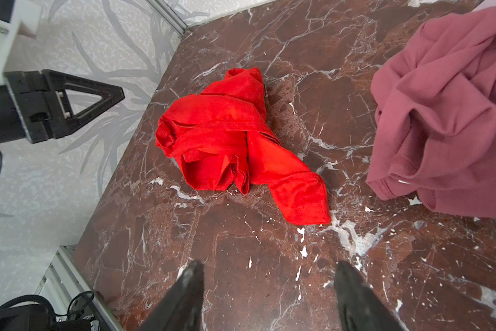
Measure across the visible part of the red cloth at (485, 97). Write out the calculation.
Actual size ≈ 17.8 cm
Edge pixels: (485, 9), (485, 216)
Size in the image = 216 - 9 = 207 px
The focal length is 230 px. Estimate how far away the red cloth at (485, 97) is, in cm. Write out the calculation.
Distance from the camera = focal length * actual size / size in the image = 230 * 17.8 / 207 = 19.8 cm
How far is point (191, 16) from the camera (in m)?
0.792
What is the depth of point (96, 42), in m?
0.660
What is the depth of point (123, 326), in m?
0.405
